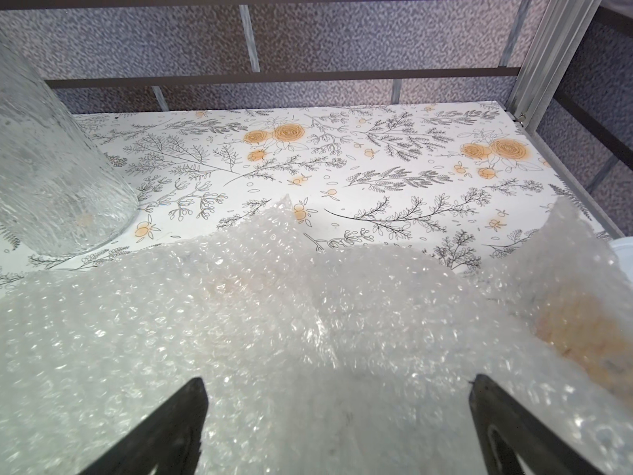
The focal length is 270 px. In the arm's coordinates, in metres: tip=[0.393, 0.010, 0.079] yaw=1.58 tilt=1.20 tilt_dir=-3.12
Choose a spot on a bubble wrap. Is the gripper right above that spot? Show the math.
Bubble wrap: pixel (240, 320)
Going straight down, the gripper lands at: (340, 427)
Error right in the image: about -0.067 m
Error up in the image: about 0.057 m
Image right, in the arm's axes = (cos(yaw), sin(yaw)) = (cos(1.58), sin(1.58)) = (-0.009, 1.000)
Image up, in the arm's axes = (-sin(yaw), cos(yaw)) = (-1.000, -0.009)
Move = error right * image right + error up * image up = -0.067 * (-0.009, 1.000) + 0.057 * (-1.000, -0.009) = (-0.056, -0.068) m
New position = tip + move = (0.393, 0.010) + (-0.056, -0.068) = (0.337, -0.058) m
Distance to move = sqrt((-0.056)^2 + (-0.068)^2) = 0.088 m
Lined up (within 0.02 m)? 0.088 >= 0.02, so no
